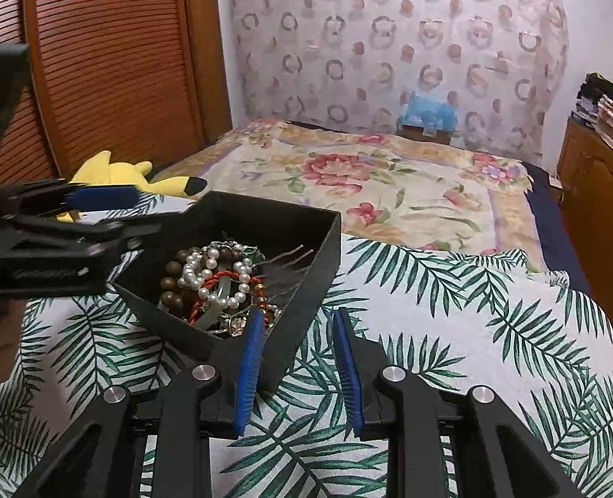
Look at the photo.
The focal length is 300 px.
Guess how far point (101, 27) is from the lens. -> roughly 24.5 in
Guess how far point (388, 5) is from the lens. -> roughly 52.6 in
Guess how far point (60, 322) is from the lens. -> roughly 8.6 in
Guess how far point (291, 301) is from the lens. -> roughly 6.4 in
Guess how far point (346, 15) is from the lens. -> roughly 57.8 in
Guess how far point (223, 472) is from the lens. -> roughly 5.3 in
